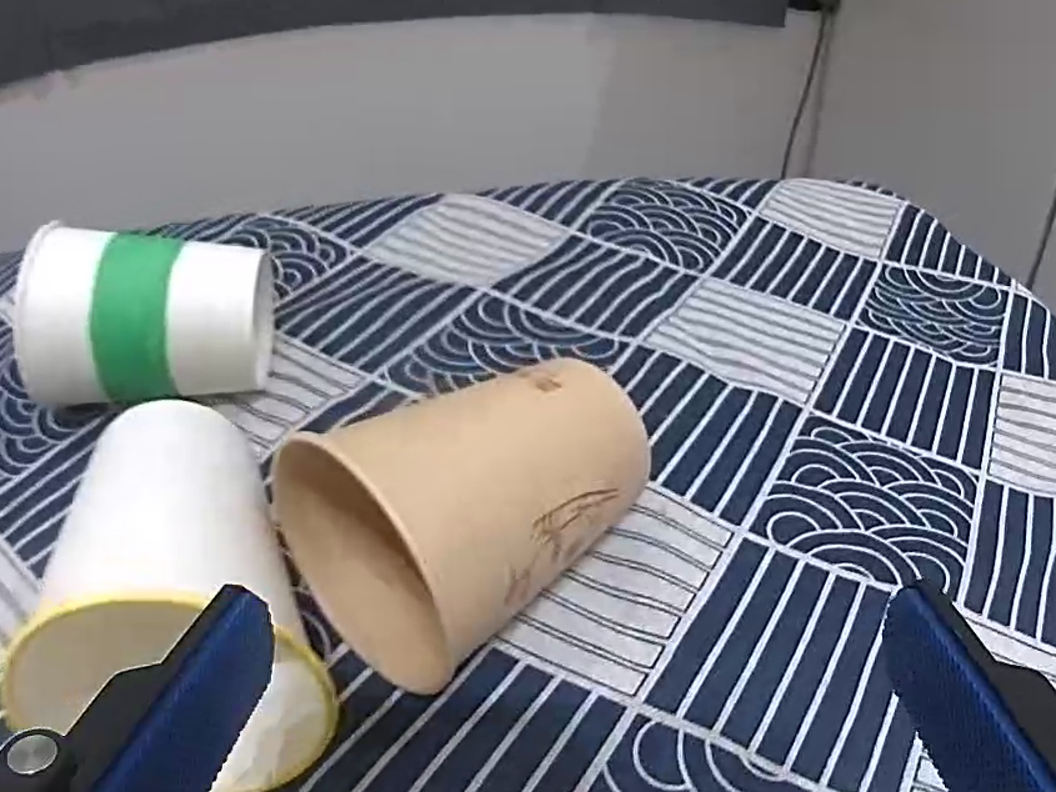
(1) If the picture were mirrored horizontally, on which side of the brown paper cup at pixel x=430, y=517 would the plain white cup at pixel x=166, y=524 show up, left or right?
Solution: right
(2) In a horizontally flipped copy of this photo, is the plain white cup at pixel x=166, y=524 to the left or right of the brown paper cup at pixel x=430, y=517?
Solution: right
